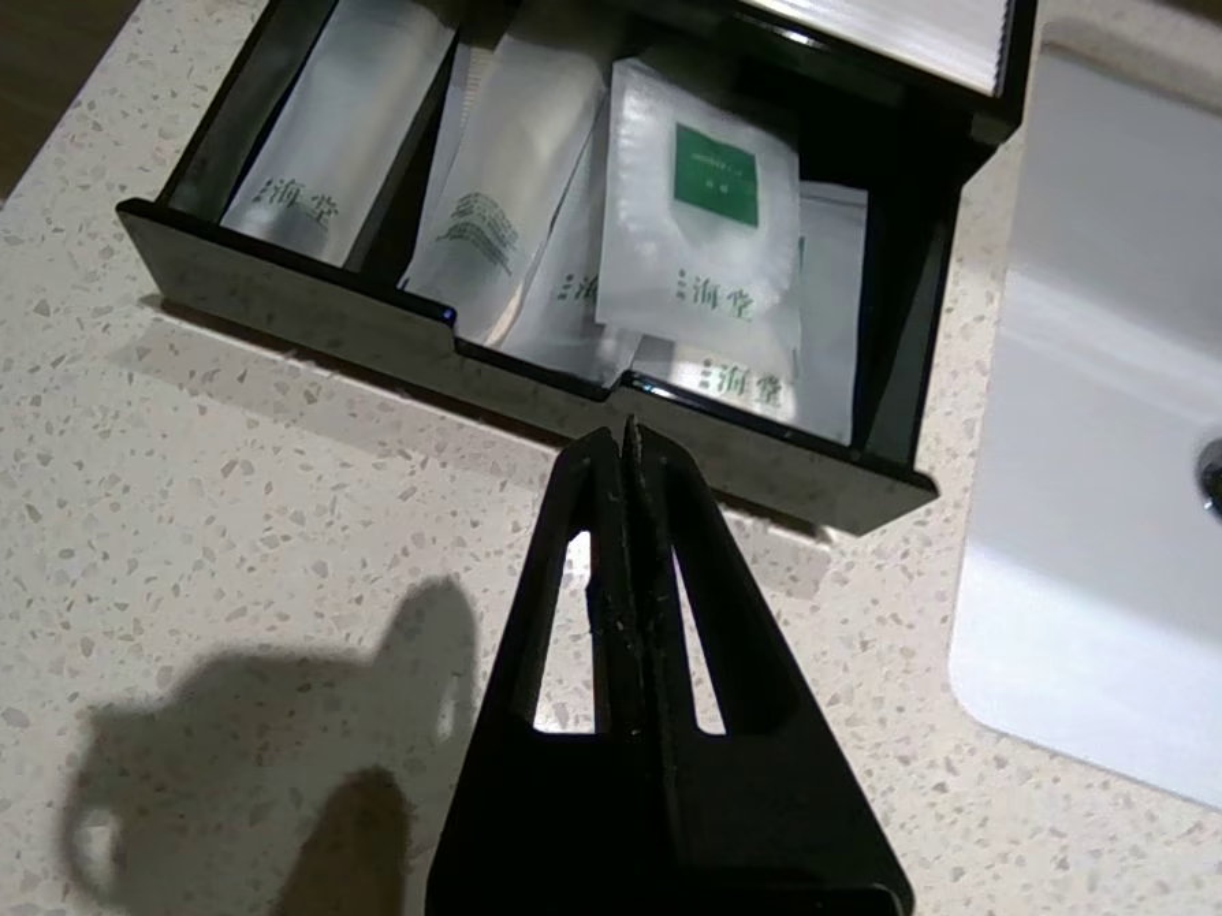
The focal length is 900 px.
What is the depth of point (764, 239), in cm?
26.4
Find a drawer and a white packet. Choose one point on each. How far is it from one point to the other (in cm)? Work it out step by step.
Drawer: at (902, 127), depth ≈ 26.2 cm
White packet: at (312, 182), depth ≈ 24.7 cm
Gap across the image ≈ 17.2 cm
Depth gap = 26.2 - 24.7 = 1.5 cm
Distance = sqrt(gap across the image^2 + depth gap^2) = sqrt(17.2^2 + 1.5^2) = 17.3 cm
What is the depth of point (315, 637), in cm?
24.0
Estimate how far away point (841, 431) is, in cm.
26.1
